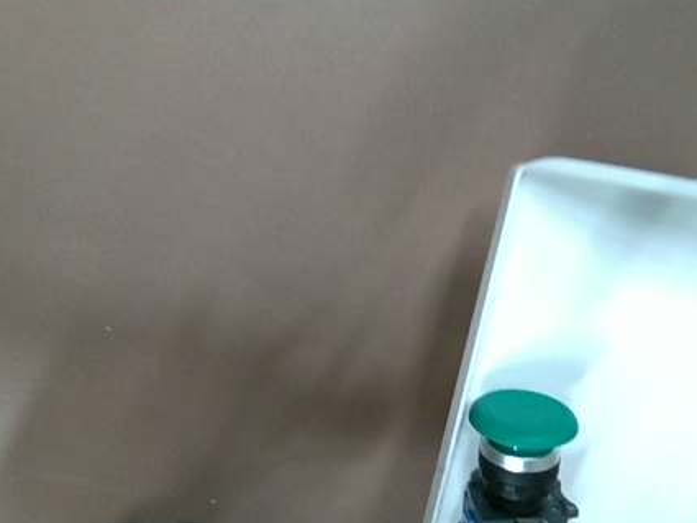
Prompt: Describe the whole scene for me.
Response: A plain brown surface with soft shadows and a few tiny pale specks fills most of the view. At the lower right is part of a white tray, with a green-topped push button on a black and silver body sitting in its near left corner.

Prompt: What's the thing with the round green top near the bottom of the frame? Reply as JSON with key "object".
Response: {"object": "mushroom-head push button"}

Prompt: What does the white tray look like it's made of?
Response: It looks like smooth white plastic.

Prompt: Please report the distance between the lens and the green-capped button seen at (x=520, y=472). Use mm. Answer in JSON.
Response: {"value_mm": 215}

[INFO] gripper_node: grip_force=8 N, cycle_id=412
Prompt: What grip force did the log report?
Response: The log reported a grip force of 8 N.

